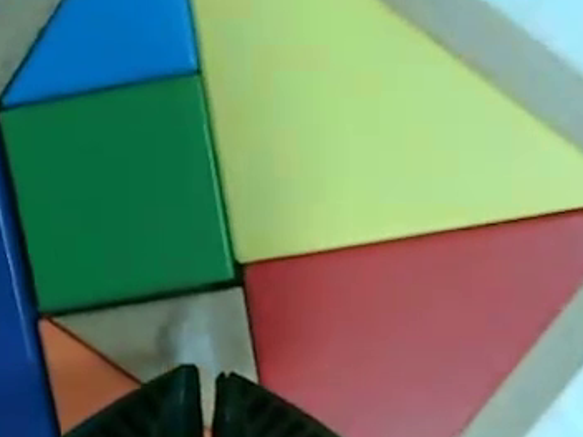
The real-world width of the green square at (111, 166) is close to 3.5cm.
